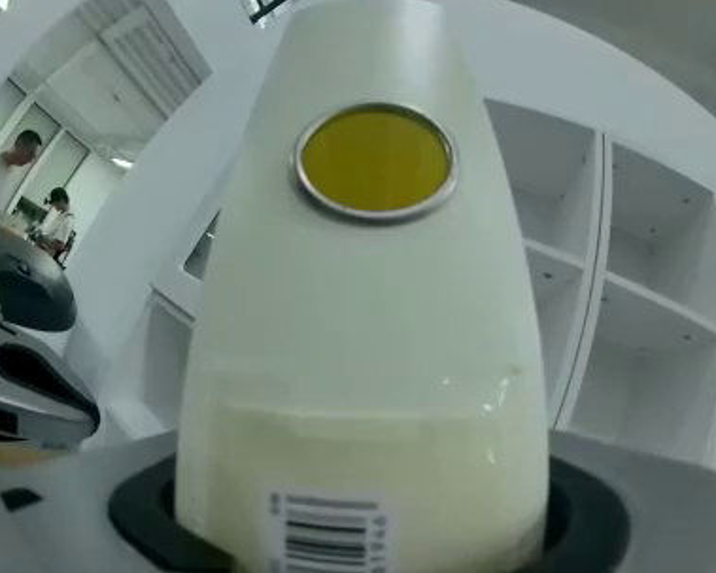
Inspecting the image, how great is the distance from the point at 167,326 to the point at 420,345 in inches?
25.13

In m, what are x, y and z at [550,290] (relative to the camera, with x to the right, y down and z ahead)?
(0.334, 0.008, 0.440)

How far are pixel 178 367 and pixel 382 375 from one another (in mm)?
717

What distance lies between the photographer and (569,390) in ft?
1.009

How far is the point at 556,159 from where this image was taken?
526 mm

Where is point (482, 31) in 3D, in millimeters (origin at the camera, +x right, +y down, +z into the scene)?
(560, -1139, 951)

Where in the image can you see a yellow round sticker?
[375,161]

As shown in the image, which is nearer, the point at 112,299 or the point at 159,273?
the point at 159,273

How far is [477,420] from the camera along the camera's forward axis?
4.6 cm

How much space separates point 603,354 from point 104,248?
1.749 m

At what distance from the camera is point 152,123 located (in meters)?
2.533

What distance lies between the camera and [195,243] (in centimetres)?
50.2

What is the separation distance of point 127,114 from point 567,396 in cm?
443.6

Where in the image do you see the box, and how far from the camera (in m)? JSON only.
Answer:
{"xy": [356, 350], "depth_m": 0.050}

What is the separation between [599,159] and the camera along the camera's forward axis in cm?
40.3

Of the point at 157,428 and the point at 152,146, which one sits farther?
the point at 152,146

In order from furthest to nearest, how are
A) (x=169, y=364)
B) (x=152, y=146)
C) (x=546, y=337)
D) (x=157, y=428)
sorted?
(x=152, y=146) > (x=169, y=364) > (x=157, y=428) > (x=546, y=337)

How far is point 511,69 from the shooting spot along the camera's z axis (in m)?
0.817

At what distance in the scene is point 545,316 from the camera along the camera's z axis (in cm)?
44.7
